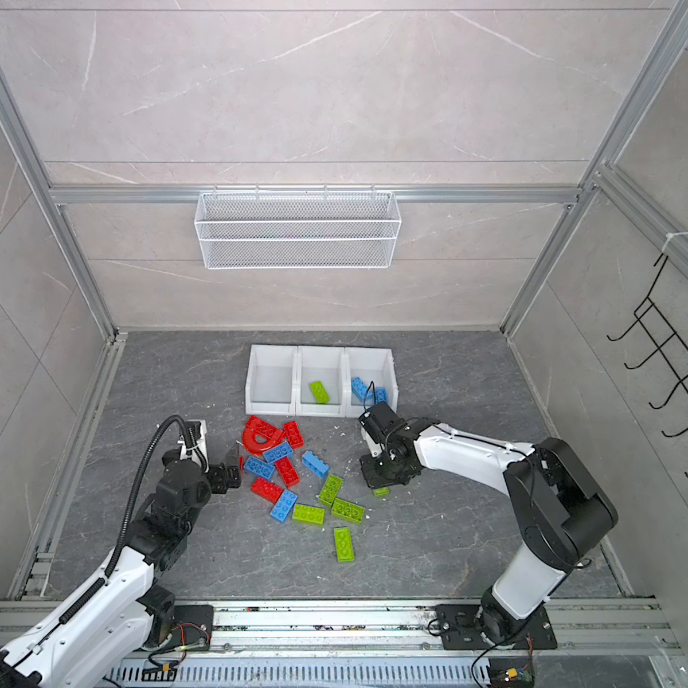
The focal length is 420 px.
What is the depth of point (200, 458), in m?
0.702
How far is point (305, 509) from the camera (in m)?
0.876
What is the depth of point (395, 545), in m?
0.849
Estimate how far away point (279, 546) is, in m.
0.848
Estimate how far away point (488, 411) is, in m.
1.061
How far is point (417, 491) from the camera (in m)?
0.921
